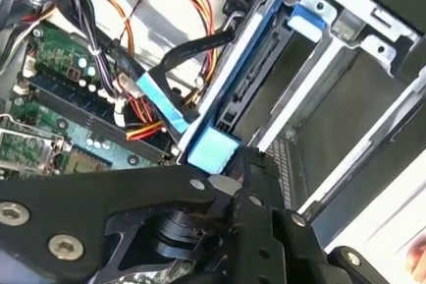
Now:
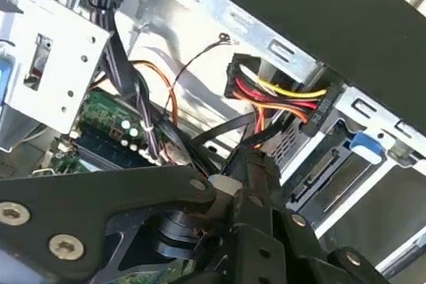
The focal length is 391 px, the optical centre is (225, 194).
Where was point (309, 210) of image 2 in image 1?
[255, 113]
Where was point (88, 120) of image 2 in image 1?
[45, 61]
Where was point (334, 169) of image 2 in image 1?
[275, 57]
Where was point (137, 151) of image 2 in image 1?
[96, 92]
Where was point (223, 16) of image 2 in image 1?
out of view
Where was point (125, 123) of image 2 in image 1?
[82, 61]
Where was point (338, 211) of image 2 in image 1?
[285, 110]
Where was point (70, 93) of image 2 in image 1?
out of view
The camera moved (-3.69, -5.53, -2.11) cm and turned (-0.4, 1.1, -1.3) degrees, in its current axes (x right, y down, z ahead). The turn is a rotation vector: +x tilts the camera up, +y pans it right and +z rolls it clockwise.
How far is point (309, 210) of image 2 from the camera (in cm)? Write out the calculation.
Same point in image 1: (255, 113)
Lens distortion: small
With the camera's turn undone = (255, 113) rotated by (0.4, -1.1, 1.3) degrees = (249, 111)
Shift in y = 111 − 210 = -99 px
Pixels from centre = 111 − 194 = -83 px
Depth = (focal length × move down − pixels from centre × move ahead) / shift = (391 × (-5.53) − (-83) × (-2.11)) / (-99) = (-2162.23 − 175.13) / (-99) = -2337.36 / (-99) = 23.6 cm
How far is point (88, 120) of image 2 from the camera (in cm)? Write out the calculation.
Same point in image 1: (45, 61)
Lens distortion: small
With the camera's turn undone = (45, 61) rotated by (0.4, -1.1, 1.3) degrees = (39, 53)
Shift in y = 53 − 120 = -67 px
Pixels from centre = 53 − 194 = -141 px
Depth = (focal length × move down − pixels from centre × move ahead) / shift = (391 × (-5.53) − (-141) × (-2.11)) / (-67) = (-2162.23 − 297.51) / (-67) = -2459.74 / (-67) = 36.7 cm
